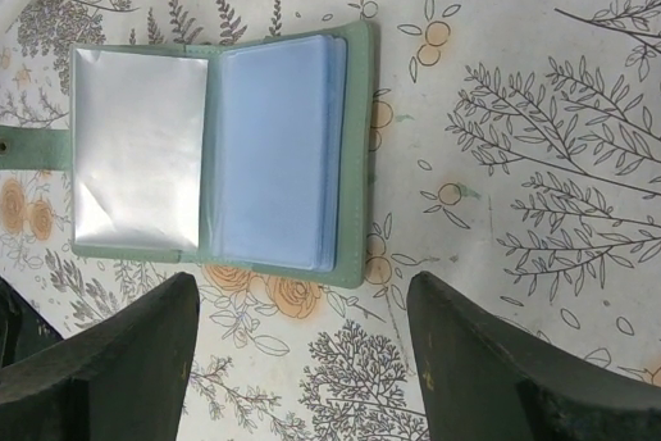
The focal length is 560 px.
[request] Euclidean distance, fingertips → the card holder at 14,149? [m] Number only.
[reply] 0.195
